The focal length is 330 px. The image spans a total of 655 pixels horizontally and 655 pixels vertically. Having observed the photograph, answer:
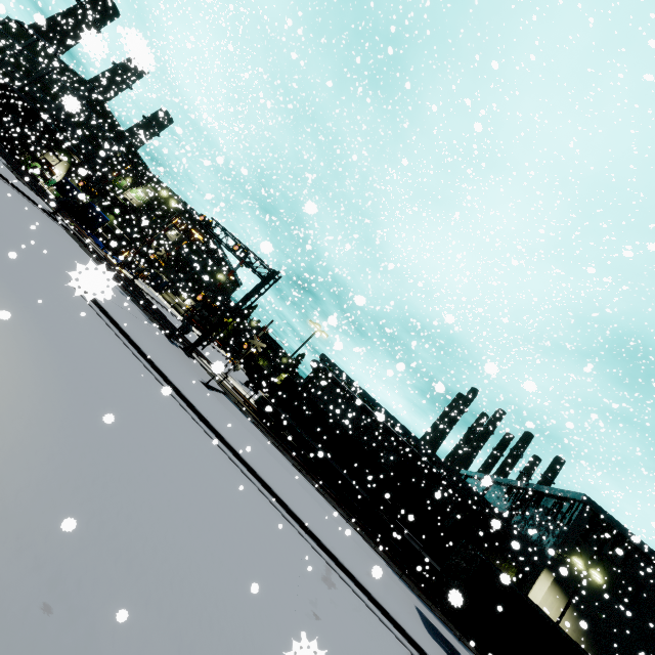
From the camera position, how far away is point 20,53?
50500 millimetres

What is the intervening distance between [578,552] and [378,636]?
32.8m

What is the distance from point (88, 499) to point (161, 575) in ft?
4.83

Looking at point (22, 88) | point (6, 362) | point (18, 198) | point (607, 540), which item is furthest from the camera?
point (22, 88)

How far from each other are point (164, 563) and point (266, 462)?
10.5 meters

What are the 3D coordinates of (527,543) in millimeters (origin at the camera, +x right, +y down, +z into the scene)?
(21077, 22802, 34500)

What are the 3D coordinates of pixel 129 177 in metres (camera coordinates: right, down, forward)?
(-36.21, -27.41, 59.88)

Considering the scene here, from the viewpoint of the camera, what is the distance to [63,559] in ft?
11.8

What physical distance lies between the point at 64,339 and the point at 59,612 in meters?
7.49

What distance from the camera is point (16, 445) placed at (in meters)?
4.39

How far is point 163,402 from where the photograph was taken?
35.9ft

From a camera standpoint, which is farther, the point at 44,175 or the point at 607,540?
the point at 44,175

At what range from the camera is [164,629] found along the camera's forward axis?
3.89m

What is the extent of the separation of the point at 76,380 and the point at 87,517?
4024 mm

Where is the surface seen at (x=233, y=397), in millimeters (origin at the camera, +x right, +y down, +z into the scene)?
(-6755, 5057, 23625)

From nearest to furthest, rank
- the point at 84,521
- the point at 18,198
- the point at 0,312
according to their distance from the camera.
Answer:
the point at 84,521 < the point at 0,312 < the point at 18,198

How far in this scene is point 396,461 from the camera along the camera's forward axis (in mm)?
34719

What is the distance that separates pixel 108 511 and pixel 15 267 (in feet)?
31.7

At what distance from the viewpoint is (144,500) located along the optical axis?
18.6ft

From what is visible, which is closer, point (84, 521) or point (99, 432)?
point (84, 521)

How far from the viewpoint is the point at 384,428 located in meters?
42.5

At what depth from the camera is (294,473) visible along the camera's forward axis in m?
19.7

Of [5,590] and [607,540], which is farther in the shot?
[607,540]
